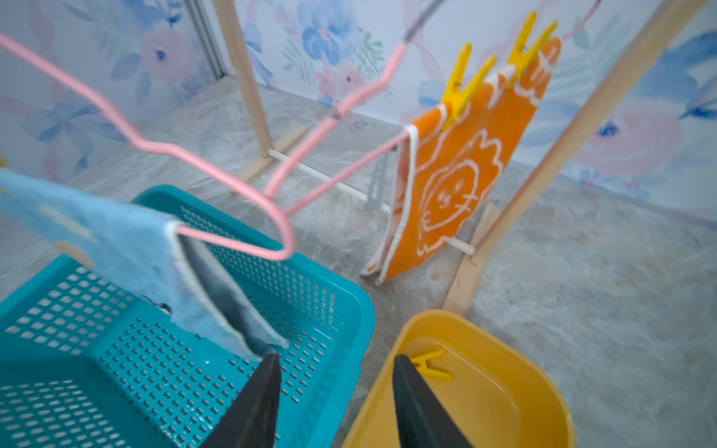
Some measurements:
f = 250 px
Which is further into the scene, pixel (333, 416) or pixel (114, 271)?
Probably pixel (114, 271).

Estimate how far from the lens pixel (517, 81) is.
Estimated at 25.6 centimetres.

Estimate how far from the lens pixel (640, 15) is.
Around 33.2 centimetres.

